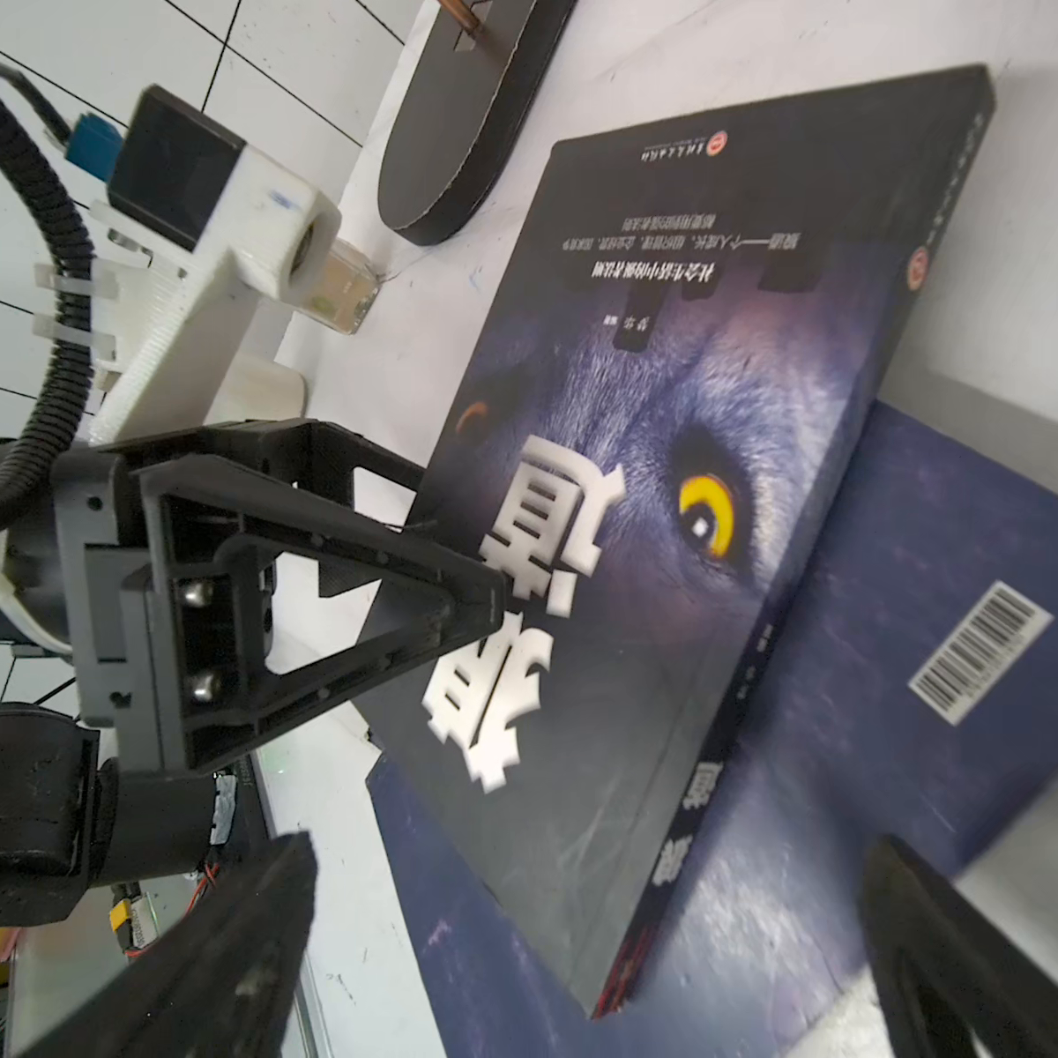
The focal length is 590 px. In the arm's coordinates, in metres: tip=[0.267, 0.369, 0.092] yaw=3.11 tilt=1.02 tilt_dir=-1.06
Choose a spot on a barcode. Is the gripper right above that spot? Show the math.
Barcode: at (1005, 622)
Where the gripper would land: (743, 838)
Error right in the picture: about 0.058 m
Error up in the picture: about 0.039 m
Picture right, in the arm's axes = (cos(yaw), sin(yaw)) = (cos(3.11), sin(3.11)) = (-1.000, 0.032)
Picture up, in the arm's axes = (-sin(yaw), cos(yaw)) = (-0.032, -1.000)
Move = error right * picture right + error up * picture up = 0.058 * (-1.000, 0.032) + 0.039 * (-0.032, -1.000) = (-0.059, -0.037) m
Goal = tip + move = (0.267, 0.369) + (-0.059, -0.037) = (0.208, 0.332) m
Distance to move = sqrt((-0.059)^2 + (-0.037)^2) = 0.070 m
Lined up (within 0.02 m)? 0.070 >= 0.02, so no
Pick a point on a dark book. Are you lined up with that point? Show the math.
Dark book: at (728, 244)
Where the gripper would land: (743, 838)
Error right in the picture: about 0.019 m, after correcting for the viewing angle (in raw pixels, the point is left of the landing spot)
Error up in the picture: about 0.133 m
Picture right, in the arm's axes = (cos(yaw), sin(yaw)) = (cos(3.11), sin(3.11)) = (-1.000, 0.032)
Picture up, in the arm's axes = (-sin(yaw), cos(yaw)) = (-0.032, -1.000)
Move = error right * picture right + error up * picture up = 0.019 * (-1.000, 0.032) + 0.133 * (-0.032, -1.000) = (-0.023, -0.132) m
Goal = tip + move = (0.267, 0.369) + (-0.023, -0.132) = (0.244, 0.237) m
Distance to move = sqrt((-0.023)^2 + (-0.132)^2) = 0.134 m
Lined up (within 0.02 m)? 0.134 >= 0.02, so no
